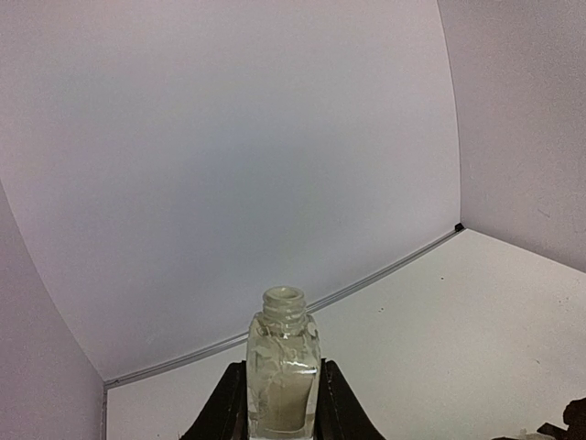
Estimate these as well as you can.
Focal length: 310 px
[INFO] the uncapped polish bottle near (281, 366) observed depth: 8.4cm
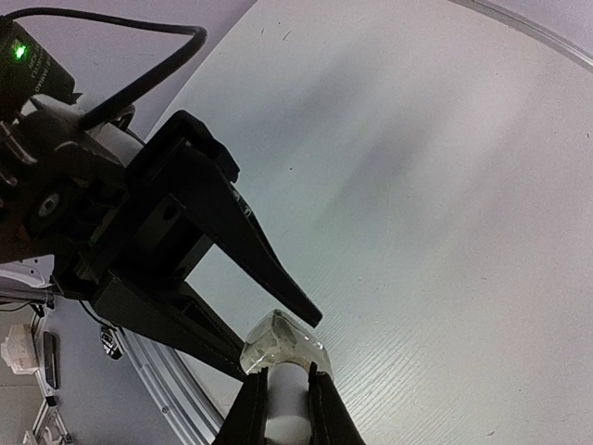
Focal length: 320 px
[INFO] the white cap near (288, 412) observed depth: 7.5cm
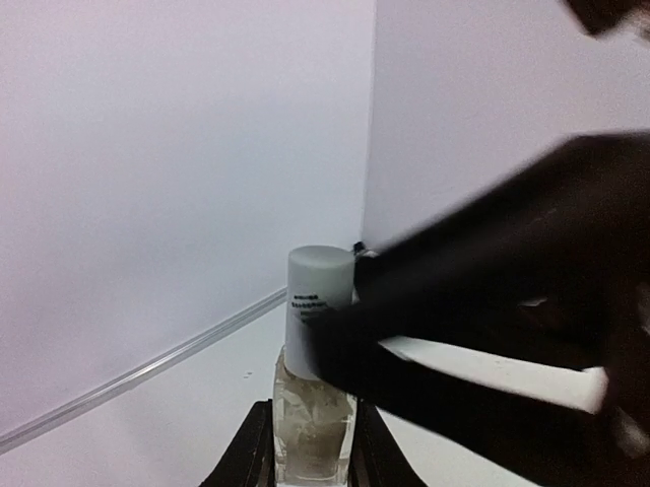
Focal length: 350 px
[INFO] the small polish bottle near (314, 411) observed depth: 7.8cm
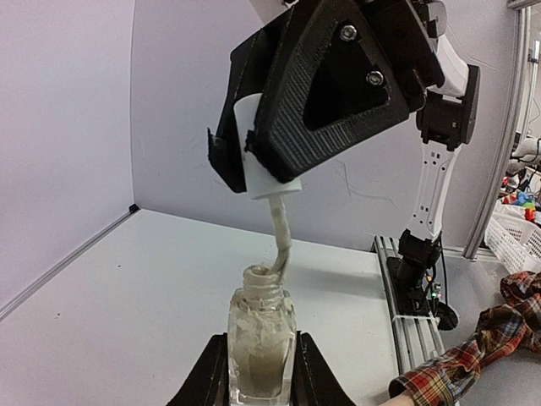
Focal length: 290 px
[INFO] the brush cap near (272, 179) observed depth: 7.8cm
